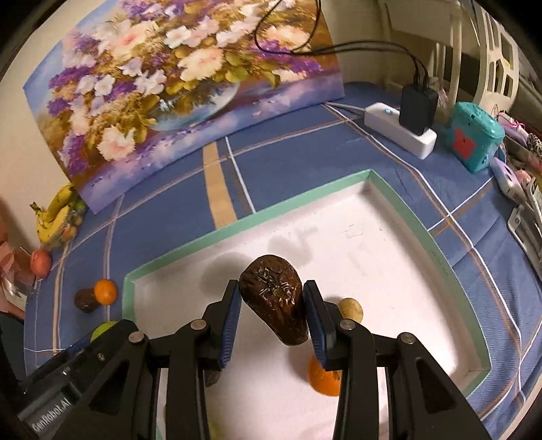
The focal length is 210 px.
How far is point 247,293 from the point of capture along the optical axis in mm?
108

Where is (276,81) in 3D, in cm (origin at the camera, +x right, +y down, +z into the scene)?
(1.2, -25.6, 28.5)

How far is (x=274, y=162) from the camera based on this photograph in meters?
0.255

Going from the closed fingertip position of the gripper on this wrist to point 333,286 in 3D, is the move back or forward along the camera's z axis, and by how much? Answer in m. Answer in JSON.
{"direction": "forward", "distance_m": 0.033}

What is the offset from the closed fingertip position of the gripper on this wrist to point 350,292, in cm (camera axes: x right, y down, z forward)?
(6.4, 1.3, 2.7)

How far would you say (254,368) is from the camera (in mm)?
141

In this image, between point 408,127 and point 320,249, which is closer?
point 320,249

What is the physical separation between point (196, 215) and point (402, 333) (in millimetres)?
231

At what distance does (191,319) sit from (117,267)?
0.156 meters

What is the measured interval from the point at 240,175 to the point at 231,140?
0.103m

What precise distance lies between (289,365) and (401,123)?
1.013 ft

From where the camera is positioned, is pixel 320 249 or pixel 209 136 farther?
pixel 209 136

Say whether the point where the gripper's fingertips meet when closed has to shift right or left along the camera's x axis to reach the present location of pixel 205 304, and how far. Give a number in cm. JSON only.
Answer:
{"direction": "left", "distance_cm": 6.1}

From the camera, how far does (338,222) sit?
0.632 feet

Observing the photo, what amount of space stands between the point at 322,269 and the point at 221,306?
0.349ft

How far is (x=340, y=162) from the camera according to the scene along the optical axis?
0.765 feet

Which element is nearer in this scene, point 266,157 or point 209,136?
point 266,157

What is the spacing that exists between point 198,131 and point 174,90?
8.8 centimetres

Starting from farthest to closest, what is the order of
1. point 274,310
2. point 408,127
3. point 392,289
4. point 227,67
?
1. point 227,67
2. point 408,127
3. point 392,289
4. point 274,310

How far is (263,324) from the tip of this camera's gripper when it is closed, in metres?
0.050

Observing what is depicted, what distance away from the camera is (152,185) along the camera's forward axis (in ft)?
1.015

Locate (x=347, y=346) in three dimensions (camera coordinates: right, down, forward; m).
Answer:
(0.030, 0.044, 0.068)

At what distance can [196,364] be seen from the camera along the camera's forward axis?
56 millimetres

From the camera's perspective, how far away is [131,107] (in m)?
0.240

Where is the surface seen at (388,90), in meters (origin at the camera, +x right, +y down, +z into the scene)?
(0.272, -0.327, 0.338)

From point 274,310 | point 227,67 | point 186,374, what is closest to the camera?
point 186,374

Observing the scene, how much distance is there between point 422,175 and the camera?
0.193 metres
